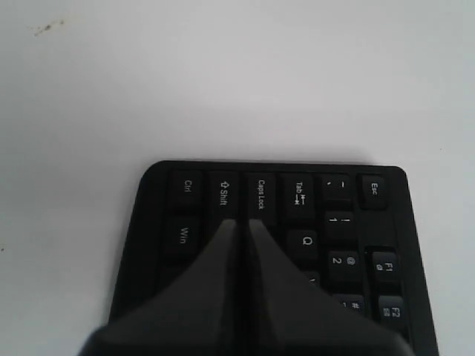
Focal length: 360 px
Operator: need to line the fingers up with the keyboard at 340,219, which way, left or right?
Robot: right
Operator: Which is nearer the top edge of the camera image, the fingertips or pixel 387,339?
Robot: the fingertips
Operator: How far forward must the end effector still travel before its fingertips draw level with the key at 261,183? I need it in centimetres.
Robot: 6.8 centimetres
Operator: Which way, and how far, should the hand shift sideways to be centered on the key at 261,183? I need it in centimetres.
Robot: right: 1.2 centimetres
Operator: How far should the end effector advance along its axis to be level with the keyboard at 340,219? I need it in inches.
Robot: 2.2 inches
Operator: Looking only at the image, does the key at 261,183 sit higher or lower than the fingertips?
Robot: higher
